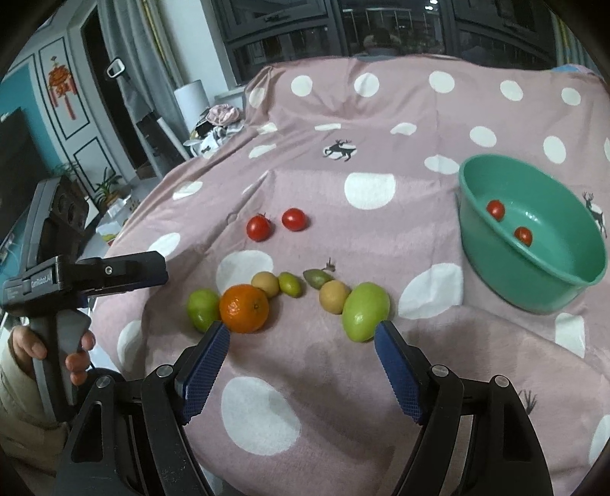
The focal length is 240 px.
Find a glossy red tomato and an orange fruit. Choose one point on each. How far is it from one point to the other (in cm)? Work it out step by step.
Glossy red tomato: pixel (293, 219), depth ≈ 28.1 cm
Orange fruit: pixel (244, 303), depth ≈ 18.6 cm
Gap in the image plane ≈ 9.2 cm
Depth gap = 28.1 − 18.6 = 9.5 cm
Total distance = √(gap in the image plane² + depth gap²) = √(9.2² + 9.5²) = 13.2 cm
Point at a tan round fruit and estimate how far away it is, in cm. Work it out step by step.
Position in the image: (333, 293)
Edge pixels: (326, 311), (339, 281)
Apparent size = √((339 − 326)² + (311 − 281)²) = 33 px
True size ≈ 2.8 cm
Depth = focal length × true size / apparent size = 240 × 2.8 / 33 = 20.4 cm
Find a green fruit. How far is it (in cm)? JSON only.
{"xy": [367, 303], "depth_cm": 17.0}
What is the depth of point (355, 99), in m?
0.501
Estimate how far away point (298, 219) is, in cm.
28.0
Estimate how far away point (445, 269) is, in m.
0.178
